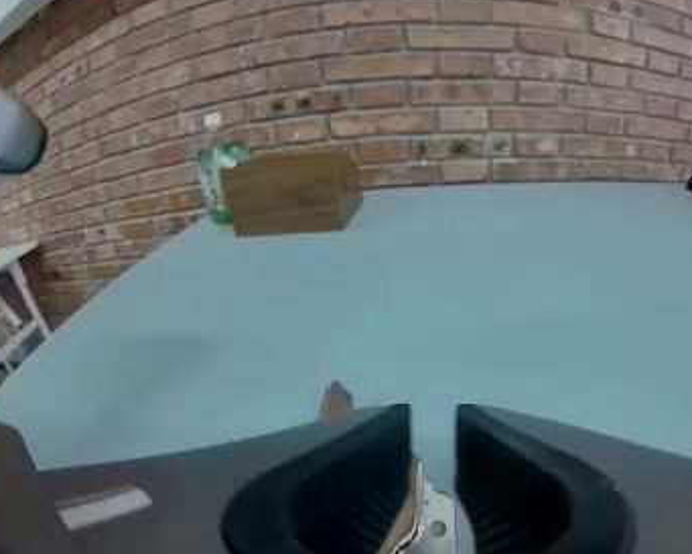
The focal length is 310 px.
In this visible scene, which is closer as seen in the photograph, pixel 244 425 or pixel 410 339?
pixel 244 425

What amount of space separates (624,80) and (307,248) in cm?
79.8

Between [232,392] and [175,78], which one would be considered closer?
[232,392]

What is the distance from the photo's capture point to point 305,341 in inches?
10.44

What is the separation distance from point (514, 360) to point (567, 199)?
461 millimetres

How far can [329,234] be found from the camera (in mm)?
472

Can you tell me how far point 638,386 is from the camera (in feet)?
0.469

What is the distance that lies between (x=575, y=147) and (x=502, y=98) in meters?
0.218

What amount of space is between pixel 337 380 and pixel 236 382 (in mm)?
80

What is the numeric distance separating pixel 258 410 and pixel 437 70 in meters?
0.661

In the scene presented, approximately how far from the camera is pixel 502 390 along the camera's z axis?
17.9 centimetres

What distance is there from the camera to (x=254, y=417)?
8.06 inches

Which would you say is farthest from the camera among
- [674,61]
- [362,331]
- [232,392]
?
[674,61]

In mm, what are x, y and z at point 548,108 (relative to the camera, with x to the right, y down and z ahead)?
(432, -381, 519)

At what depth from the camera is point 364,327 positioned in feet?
0.875

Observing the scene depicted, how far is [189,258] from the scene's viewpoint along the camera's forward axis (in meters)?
0.479

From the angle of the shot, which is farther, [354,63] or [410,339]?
[354,63]

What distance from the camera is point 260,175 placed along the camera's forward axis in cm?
46.1

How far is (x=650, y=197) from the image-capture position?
436mm

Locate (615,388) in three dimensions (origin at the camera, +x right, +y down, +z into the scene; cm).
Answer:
(17.6, 8.1, 14.9)

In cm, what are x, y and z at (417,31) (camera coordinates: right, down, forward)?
(11.8, -50.3, 50.8)

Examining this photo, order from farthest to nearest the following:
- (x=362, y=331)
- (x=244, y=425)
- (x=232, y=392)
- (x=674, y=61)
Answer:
(x=674, y=61) → (x=362, y=331) → (x=232, y=392) → (x=244, y=425)

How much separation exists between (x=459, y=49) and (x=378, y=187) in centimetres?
35.2
